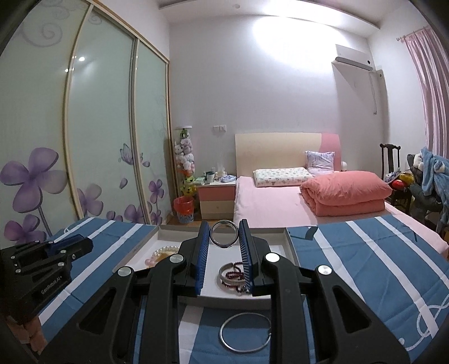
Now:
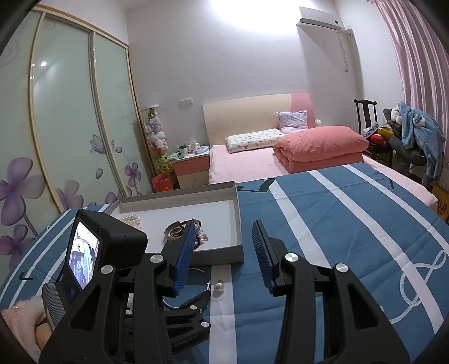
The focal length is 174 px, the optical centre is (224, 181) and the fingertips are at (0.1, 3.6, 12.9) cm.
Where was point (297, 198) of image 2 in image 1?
[339, 249]
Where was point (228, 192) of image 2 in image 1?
[278, 237]
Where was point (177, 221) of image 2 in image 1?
[230, 263]
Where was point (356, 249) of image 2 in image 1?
[387, 295]
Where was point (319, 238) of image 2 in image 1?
[360, 286]
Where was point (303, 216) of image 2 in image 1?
[347, 266]
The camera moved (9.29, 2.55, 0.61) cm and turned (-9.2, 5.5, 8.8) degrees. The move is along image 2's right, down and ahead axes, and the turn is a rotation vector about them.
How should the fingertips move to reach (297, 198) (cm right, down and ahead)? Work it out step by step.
Same point in image 1: (339, 249)
Lens distortion: too large to triangulate
Depth by eye: about 34.1 cm
Right of the camera: about 15.3 cm
Down from the camera: about 3.6 cm
Offset = (right, down, depth) - fingertips = (15.3, 3.6, 34.1) - (0.1, 3.6, 12.9) = (15.2, 0.0, 21.2) cm
Between the fingers? no
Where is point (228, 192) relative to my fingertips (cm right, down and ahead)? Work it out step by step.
Same point in image 1: (278, 237)
Lens distortion: too large to triangulate
Depth by eye: about 39.6 cm
Right of the camera = (x - centre x) * depth / focal length = (228 - 224) * 39.6 / 174 = 0.9 cm
Down from the camera = (y - centre y) * depth / focal length = (192 - 181) * 39.6 / 174 = 2.5 cm
Offset = (right, down, depth) - fingertips = (0.9, 2.5, 39.6) - (0.1, 3.6, 12.9) = (0.8, -1.1, 26.7) cm
Between the fingers? no
